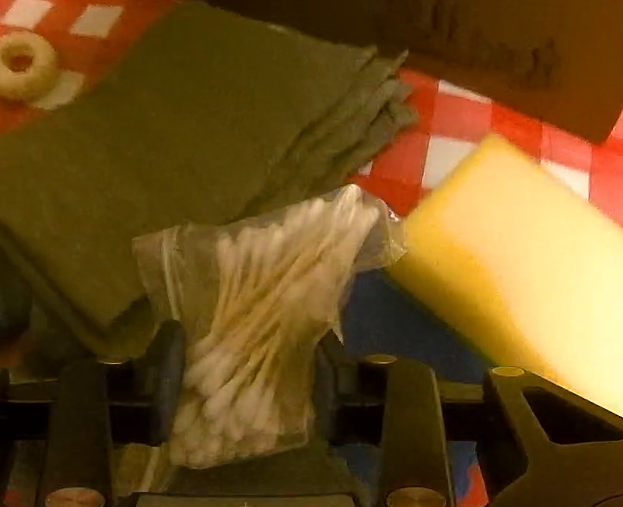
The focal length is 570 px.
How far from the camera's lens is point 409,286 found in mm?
209

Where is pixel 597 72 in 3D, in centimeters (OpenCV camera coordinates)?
(12.8, -7.5, 22.5)

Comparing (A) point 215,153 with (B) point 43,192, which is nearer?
(B) point 43,192

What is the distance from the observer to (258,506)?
0.197ft

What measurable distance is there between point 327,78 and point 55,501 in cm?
24.0

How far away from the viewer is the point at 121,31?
30.6cm

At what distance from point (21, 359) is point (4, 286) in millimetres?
30

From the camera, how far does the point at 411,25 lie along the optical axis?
25.7 centimetres

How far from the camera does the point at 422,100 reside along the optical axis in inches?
10.87

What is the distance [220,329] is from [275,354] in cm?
1.5

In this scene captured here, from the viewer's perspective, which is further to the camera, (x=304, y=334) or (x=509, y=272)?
(x=509, y=272)

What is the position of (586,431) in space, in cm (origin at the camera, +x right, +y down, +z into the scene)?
(4.2, 2.7, 7.8)

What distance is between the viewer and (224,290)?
14.6cm

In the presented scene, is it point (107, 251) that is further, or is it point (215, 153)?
point (215, 153)

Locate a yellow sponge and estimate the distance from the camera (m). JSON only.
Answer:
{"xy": [541, 264], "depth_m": 0.195}

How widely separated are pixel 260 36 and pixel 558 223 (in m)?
0.173

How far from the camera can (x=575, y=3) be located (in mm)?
202

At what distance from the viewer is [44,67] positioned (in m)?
0.283
